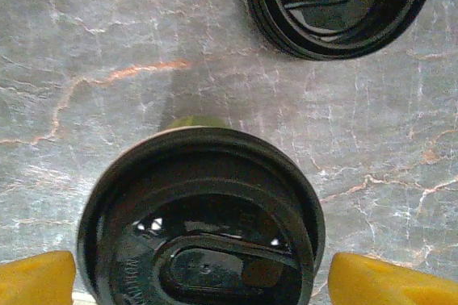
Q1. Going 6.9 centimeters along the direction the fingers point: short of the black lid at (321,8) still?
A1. yes

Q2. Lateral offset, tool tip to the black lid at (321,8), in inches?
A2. right 2.6 inches

